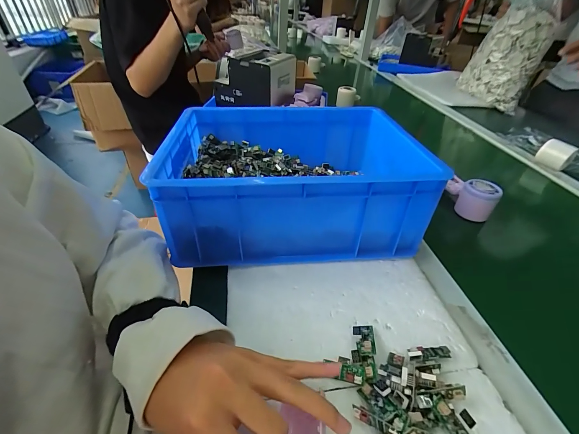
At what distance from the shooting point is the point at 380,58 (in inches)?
56.32

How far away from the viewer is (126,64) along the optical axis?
75.0 centimetres

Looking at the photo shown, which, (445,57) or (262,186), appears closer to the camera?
(262,186)

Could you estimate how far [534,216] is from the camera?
1036 mm

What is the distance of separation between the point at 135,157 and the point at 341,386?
147.5 cm

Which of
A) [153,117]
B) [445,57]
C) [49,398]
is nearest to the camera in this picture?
[49,398]

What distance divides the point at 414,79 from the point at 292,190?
48.13 inches

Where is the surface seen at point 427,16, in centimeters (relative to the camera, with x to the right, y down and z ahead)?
(92.2, -134.4, 189.3)

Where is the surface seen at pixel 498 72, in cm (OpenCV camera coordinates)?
(65.7, -45.3, 88.7)

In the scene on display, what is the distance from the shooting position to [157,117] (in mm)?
873

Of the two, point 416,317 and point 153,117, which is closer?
point 416,317

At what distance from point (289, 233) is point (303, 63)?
0.82 metres

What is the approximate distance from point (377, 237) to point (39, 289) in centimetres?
33.8

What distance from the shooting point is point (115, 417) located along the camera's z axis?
0.30m

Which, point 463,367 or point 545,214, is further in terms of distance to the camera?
point 545,214

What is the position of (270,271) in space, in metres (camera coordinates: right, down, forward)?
(-0.024, 0.069, 0.360)

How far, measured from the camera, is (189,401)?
175mm

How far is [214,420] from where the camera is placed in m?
0.17

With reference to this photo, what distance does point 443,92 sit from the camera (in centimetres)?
115.7

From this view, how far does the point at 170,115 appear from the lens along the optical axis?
0.82 m

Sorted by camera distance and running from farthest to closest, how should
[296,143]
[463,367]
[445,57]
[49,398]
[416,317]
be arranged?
[445,57] → [296,143] → [416,317] → [463,367] → [49,398]

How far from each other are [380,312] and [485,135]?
28.61 inches

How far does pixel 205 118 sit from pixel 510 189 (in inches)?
45.92
